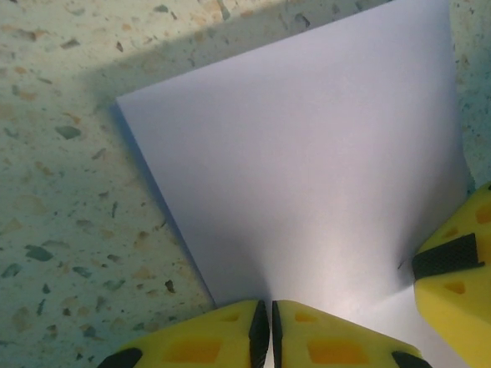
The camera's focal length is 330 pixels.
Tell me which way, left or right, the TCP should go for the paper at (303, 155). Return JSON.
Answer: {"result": "right"}
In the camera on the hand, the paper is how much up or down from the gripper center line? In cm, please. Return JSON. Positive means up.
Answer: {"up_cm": 4.2}
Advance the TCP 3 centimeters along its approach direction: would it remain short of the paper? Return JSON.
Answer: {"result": false}
